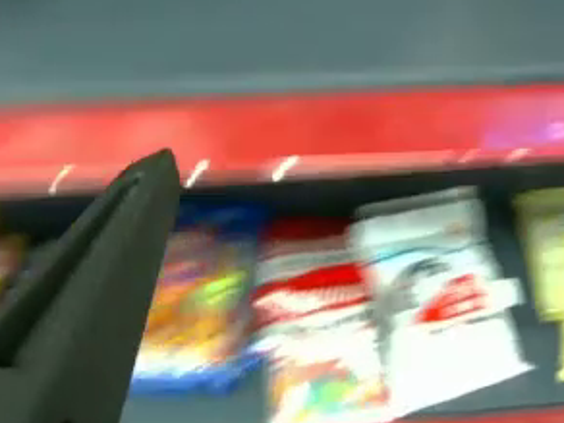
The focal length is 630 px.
<question>Please tell me the depth of point 472,385 as seen from the camera.</question>
<answer>Depth: 638mm.</answer>
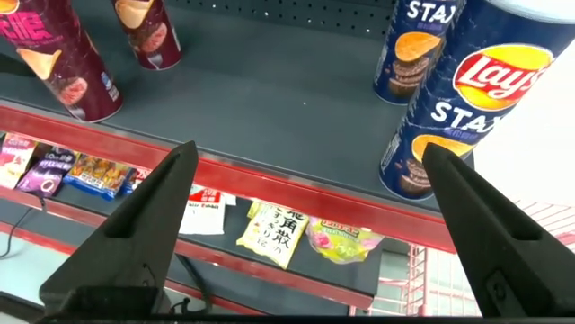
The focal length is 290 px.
<question>Please tell me the depth of point 228,156 as seen from the camera.</question>
<answer>Depth: 346mm.</answer>
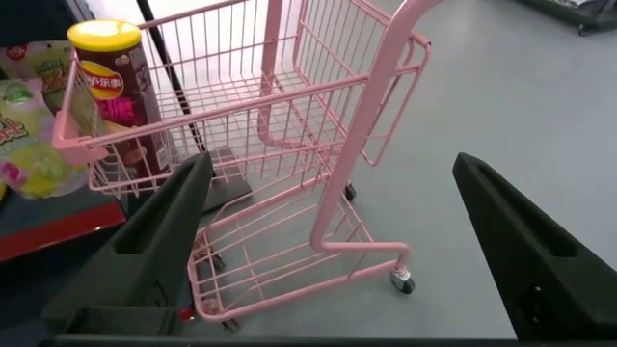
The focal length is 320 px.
<question>Please tell me the depth of point 91,51 as seen from the camera.</question>
<answer>Depth: 336mm.</answer>
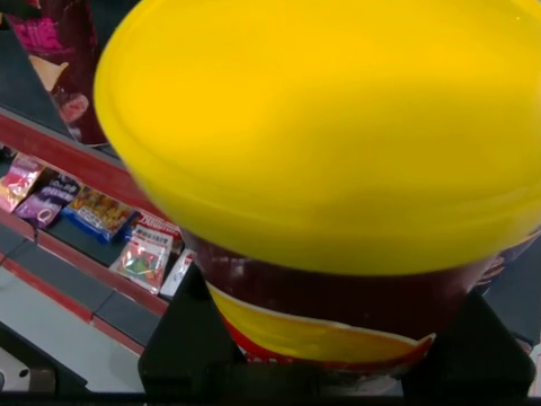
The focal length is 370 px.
<question>Please tell me the depth of point 44,335 as seen from the camera.</question>
<answer>Depth: 1222mm.</answer>
